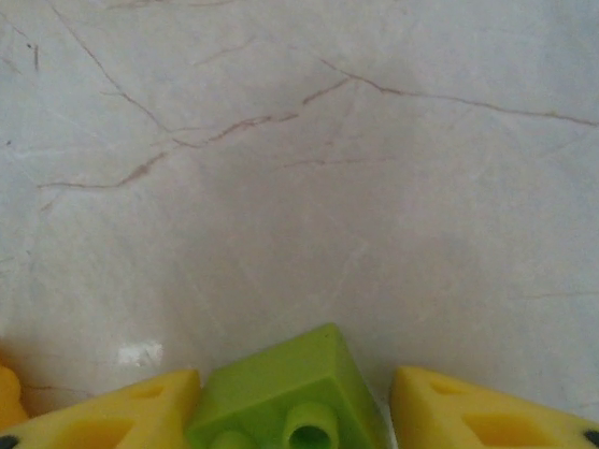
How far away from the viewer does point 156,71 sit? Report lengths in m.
0.081 m
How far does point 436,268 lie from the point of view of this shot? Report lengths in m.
0.086 m
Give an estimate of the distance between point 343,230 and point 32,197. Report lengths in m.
0.067 m
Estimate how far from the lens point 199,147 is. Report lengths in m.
0.084 m
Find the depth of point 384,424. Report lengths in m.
0.092 m
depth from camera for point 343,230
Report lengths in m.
0.085 m
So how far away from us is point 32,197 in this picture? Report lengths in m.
0.089 m
